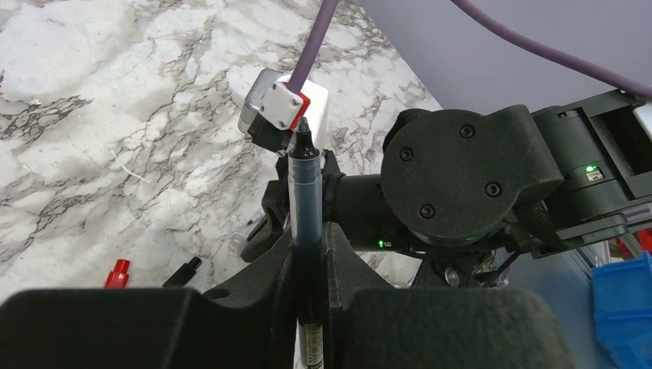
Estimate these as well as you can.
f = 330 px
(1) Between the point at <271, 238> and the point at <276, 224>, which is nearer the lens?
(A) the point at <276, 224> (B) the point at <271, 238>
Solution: A
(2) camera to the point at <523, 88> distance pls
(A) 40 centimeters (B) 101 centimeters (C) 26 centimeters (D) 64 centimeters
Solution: D
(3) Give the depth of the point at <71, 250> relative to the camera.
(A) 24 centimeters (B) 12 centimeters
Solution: A
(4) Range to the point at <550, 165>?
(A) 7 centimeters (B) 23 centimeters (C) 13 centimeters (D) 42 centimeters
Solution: C
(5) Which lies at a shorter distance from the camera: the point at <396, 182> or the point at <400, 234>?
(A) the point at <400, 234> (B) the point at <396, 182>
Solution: B
